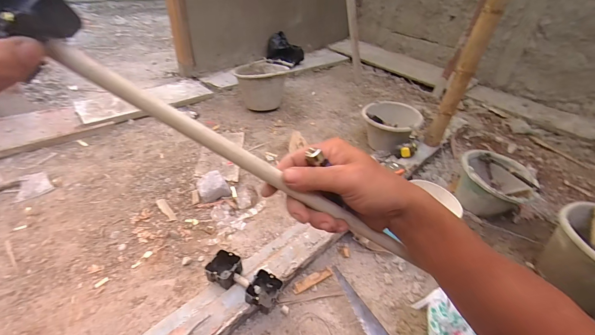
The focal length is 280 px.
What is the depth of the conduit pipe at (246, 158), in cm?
26.4
